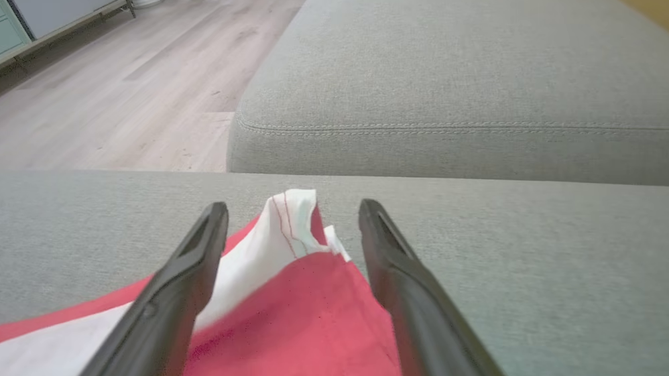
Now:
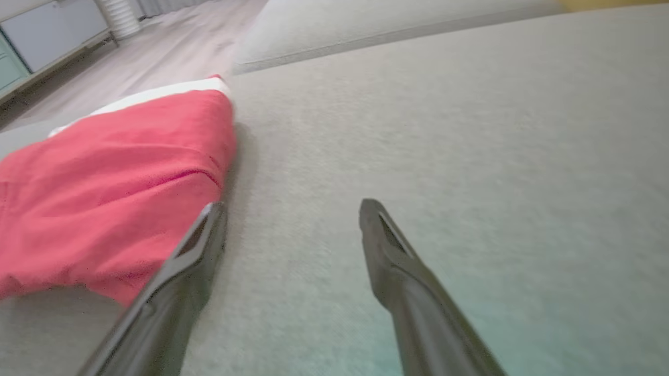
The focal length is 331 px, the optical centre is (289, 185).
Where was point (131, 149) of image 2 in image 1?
out of view
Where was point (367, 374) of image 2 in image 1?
out of view
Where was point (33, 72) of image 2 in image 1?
[36, 39]
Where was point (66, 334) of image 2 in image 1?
out of view
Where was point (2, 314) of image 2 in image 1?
out of view
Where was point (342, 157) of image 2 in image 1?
out of view
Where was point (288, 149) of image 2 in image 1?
out of view
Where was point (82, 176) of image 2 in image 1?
out of view
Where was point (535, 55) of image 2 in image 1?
out of view
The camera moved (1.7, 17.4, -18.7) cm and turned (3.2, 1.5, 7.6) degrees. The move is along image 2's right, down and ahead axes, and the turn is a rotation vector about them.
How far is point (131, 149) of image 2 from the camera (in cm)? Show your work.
Match in image 1: out of view, so can't triangulate
Depth ~ 18.8 cm
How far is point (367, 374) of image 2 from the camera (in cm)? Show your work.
Match in image 1: out of view, so can't triangulate
Depth ~ 12.5 cm
